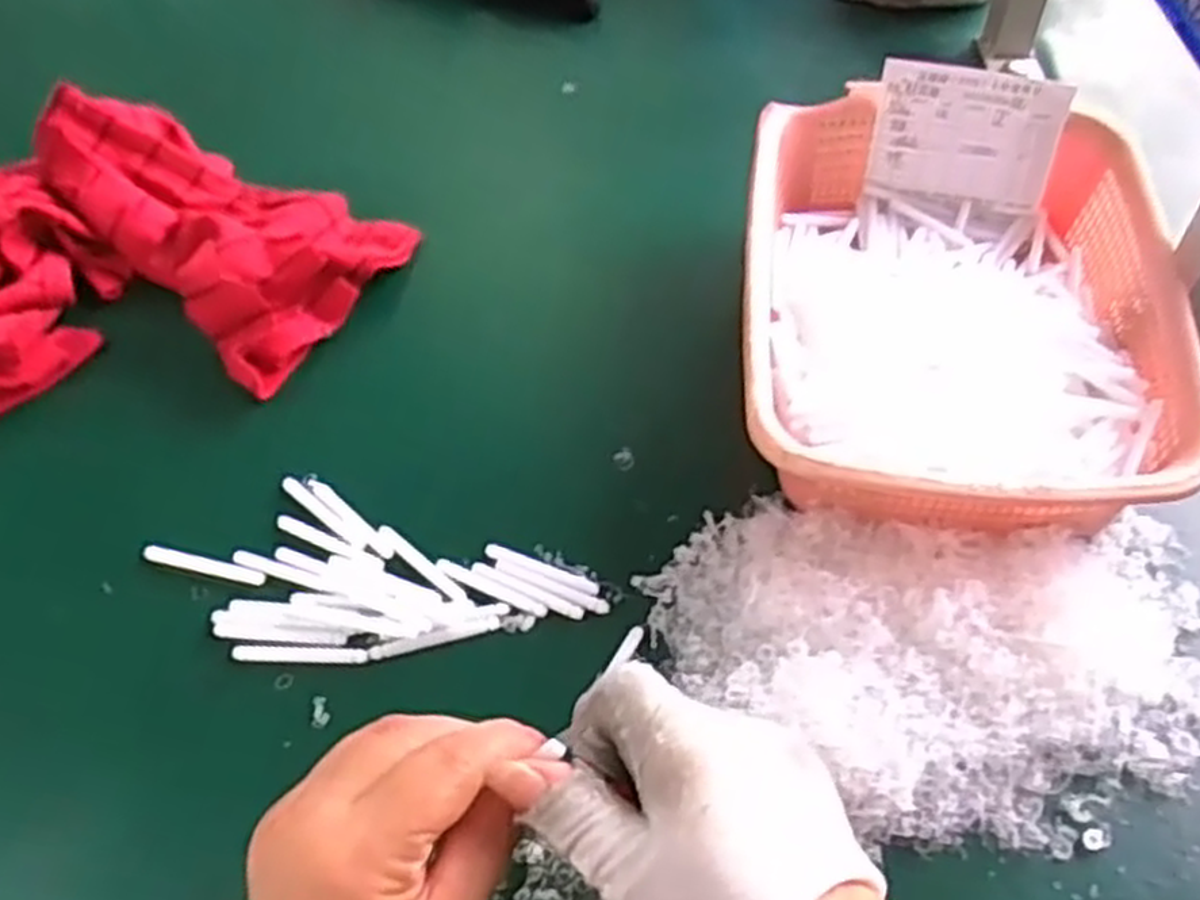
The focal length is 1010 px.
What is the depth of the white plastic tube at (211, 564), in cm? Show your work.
Endpoints: (142, 552), (266, 581)
Actual span ≈ 6.0 cm
Span in pixels = √((266 - 142)² + (581 - 552)²) = 127 px
Depth = focal length · actual span / span in pixels = 1010 · 6.0 / 127 = 47.7 cm
